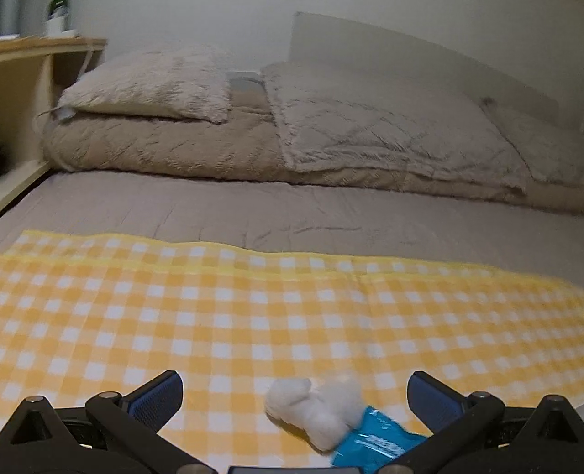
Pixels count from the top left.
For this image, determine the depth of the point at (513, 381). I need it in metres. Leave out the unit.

0.301

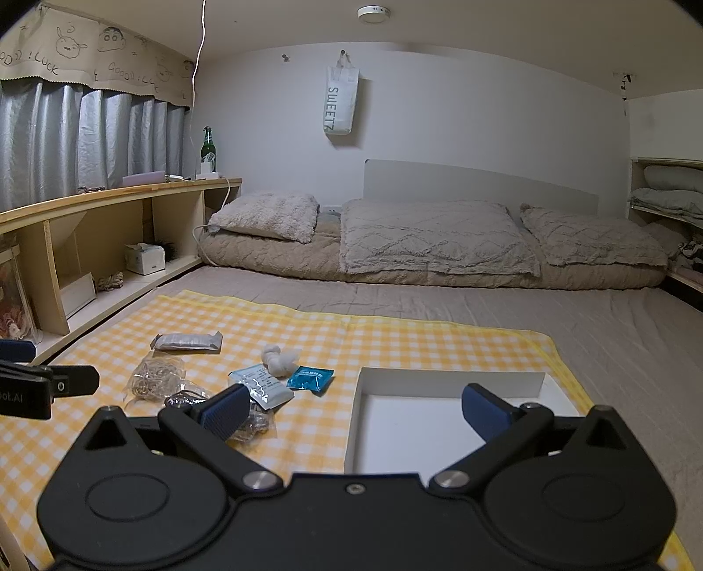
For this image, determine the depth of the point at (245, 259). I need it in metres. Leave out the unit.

1.072

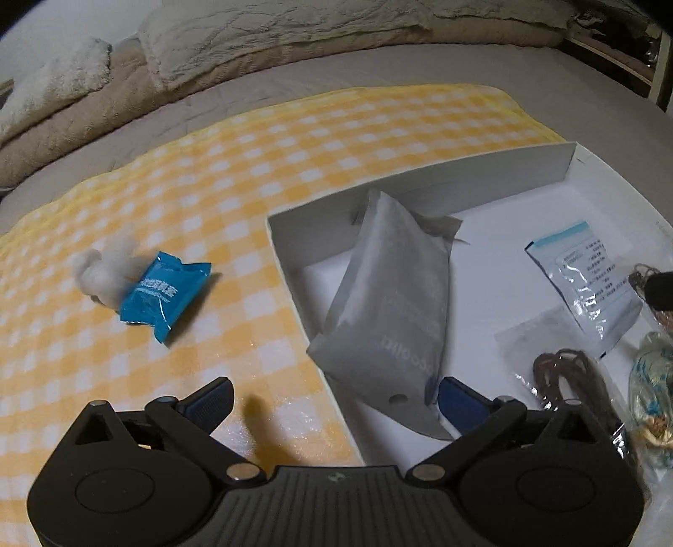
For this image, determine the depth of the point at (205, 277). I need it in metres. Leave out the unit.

0.209

